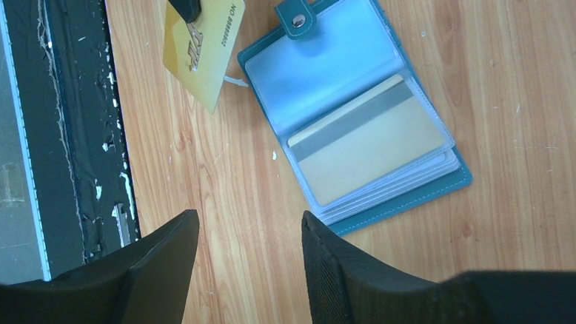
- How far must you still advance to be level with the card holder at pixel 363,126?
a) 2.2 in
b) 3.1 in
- b)
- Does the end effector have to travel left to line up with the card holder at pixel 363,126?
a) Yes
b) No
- b)
